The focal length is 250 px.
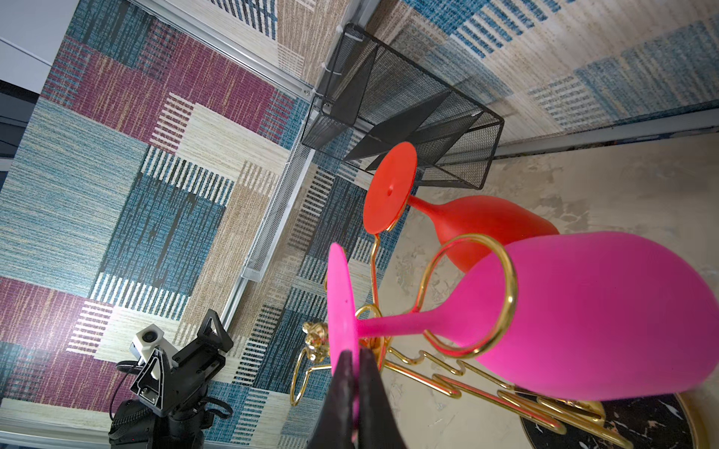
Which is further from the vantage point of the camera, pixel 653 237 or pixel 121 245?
pixel 121 245

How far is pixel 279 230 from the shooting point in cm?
66.7

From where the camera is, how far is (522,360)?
11.1cm

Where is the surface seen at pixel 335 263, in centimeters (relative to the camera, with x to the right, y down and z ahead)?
(-0.9, 1.8, 11.7)

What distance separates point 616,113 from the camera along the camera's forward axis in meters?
0.357

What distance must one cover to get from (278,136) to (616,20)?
2.231 ft

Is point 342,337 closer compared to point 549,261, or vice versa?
point 342,337

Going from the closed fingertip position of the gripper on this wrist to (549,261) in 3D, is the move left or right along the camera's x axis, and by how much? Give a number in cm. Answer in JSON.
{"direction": "right", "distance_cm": 9.4}

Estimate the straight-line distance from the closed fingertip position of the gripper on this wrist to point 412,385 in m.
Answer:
0.522

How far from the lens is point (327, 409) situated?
0.218 ft

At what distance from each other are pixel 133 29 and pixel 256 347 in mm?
847

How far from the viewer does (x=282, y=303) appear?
79.2cm

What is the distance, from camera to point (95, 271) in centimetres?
63.6

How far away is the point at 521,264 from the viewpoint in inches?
4.91

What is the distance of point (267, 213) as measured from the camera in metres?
0.698

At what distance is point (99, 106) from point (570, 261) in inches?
35.51

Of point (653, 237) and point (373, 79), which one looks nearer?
point (653, 237)

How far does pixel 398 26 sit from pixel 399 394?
0.652 meters

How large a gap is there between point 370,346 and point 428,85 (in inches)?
17.78

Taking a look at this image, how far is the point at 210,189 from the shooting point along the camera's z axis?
0.693 metres

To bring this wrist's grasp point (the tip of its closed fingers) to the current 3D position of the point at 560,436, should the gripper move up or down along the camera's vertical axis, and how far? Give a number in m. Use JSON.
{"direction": "down", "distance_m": 0.171}

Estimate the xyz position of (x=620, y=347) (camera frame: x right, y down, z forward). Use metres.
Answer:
(0.107, 0.048, 0.102)

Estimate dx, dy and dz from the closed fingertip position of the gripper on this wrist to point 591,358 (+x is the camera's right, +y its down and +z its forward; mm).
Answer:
(98, 2, 9)

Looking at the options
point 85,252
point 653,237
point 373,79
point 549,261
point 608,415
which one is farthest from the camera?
point 85,252

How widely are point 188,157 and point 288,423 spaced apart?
83.6 centimetres

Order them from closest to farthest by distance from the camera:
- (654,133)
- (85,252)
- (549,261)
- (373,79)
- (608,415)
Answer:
(549,261)
(608,415)
(654,133)
(373,79)
(85,252)

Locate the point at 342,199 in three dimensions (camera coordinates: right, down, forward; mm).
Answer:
(-41, -66, 806)
